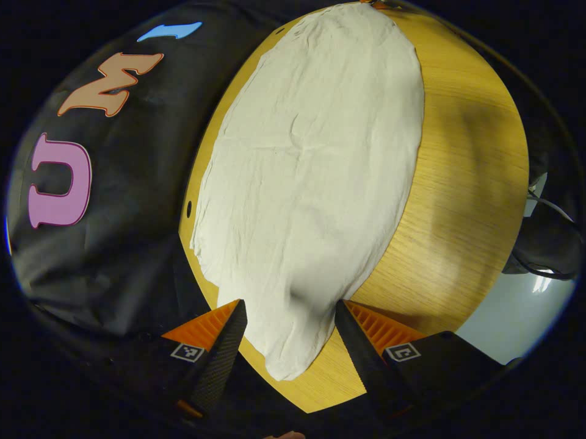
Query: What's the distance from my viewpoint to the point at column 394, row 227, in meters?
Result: 0.11 meters
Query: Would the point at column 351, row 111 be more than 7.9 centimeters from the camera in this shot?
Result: Yes
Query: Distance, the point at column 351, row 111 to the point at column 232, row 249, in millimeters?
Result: 233 millimeters
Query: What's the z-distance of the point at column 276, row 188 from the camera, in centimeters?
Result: 19 centimeters
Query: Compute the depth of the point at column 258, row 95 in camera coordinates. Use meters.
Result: 0.27 meters
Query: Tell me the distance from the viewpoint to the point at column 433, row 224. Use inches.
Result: 4 inches
